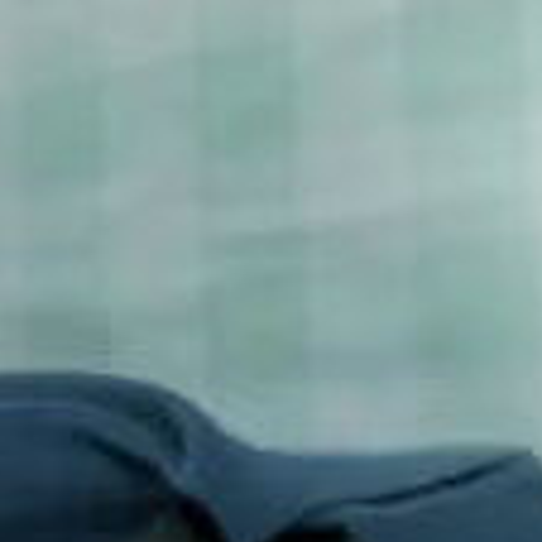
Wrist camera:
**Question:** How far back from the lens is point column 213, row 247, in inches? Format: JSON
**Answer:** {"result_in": 15.6}

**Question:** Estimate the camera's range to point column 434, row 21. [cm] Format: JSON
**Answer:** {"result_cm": 37.4}

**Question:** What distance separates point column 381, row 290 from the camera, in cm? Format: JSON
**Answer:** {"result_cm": 37.0}

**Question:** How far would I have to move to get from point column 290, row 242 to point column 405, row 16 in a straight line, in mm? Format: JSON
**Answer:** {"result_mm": 86}

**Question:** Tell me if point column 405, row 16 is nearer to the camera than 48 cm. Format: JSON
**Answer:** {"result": true}

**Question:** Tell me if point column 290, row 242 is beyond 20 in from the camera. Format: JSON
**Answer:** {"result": false}

